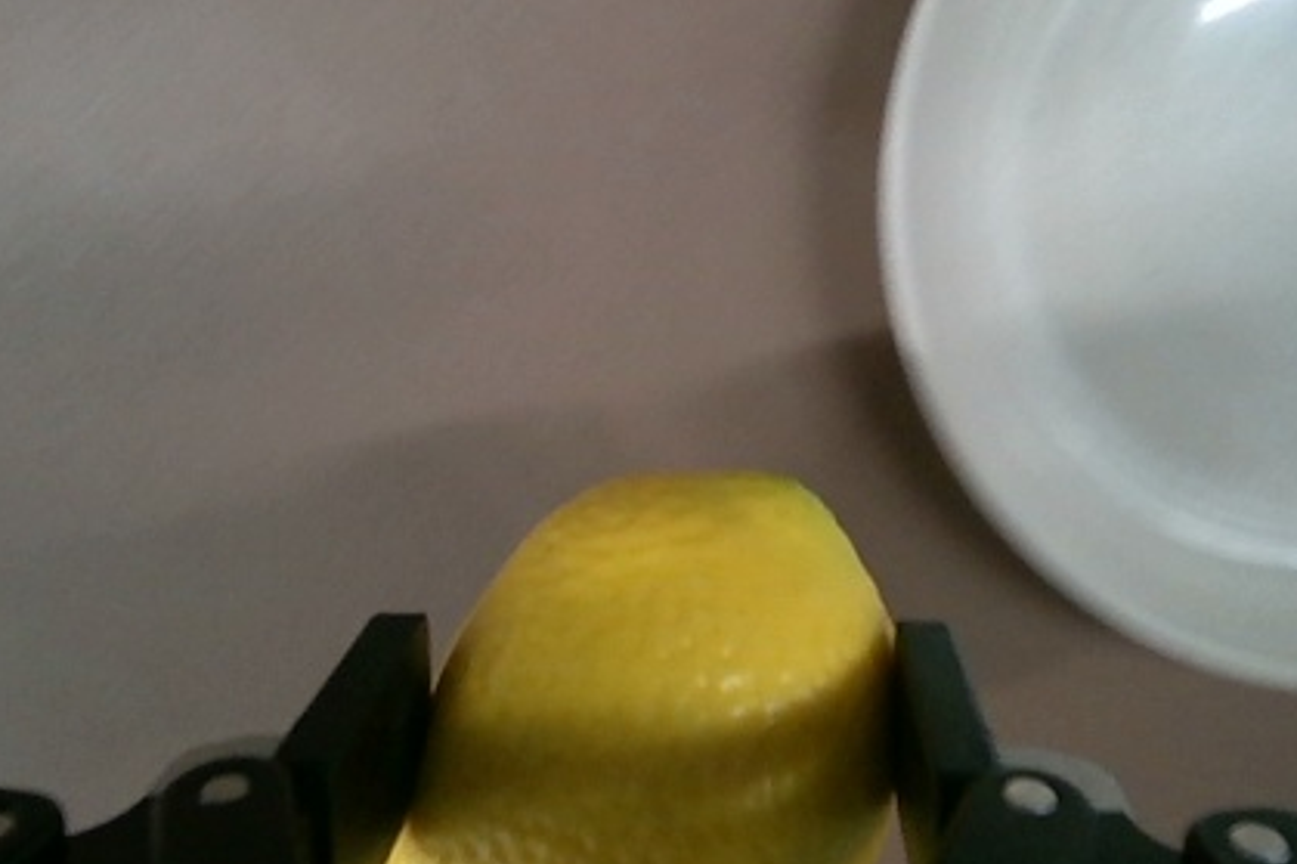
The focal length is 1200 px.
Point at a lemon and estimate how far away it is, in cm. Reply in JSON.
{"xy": [651, 800], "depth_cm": 13.2}
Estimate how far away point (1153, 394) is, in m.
0.239
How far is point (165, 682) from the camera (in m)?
0.257
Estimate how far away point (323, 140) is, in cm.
23.9
